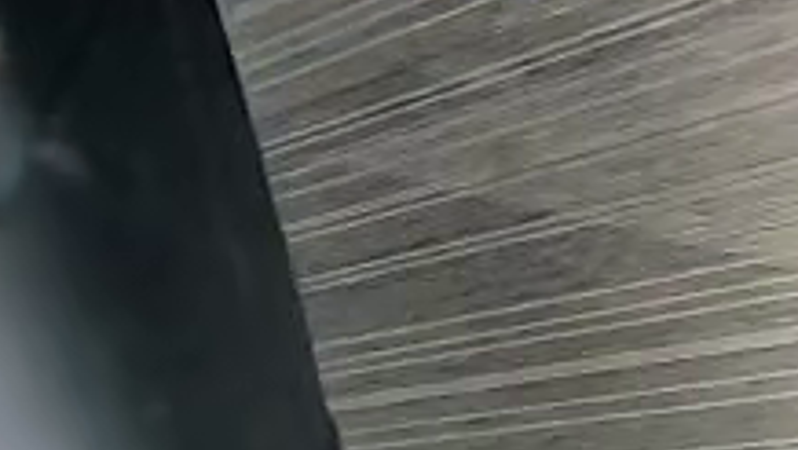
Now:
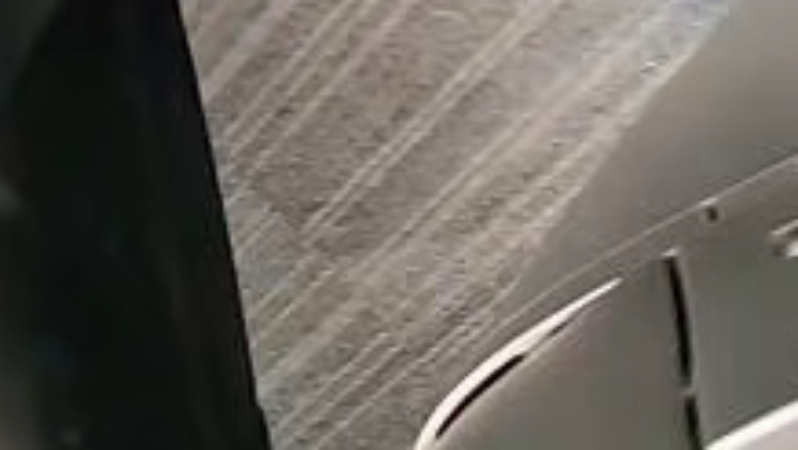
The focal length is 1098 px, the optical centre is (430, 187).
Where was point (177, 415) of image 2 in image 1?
on the gripper
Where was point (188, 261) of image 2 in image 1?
on the gripper
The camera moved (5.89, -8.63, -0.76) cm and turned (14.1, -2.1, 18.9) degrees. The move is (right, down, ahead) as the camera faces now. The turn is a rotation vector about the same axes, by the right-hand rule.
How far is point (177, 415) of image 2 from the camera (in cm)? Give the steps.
In image 1: it moves with the camera, so can't triangulate
Depth ≈ 6.2 cm
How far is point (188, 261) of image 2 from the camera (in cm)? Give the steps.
In image 1: it moves with the camera, so can't triangulate
Depth ≈ 6.6 cm
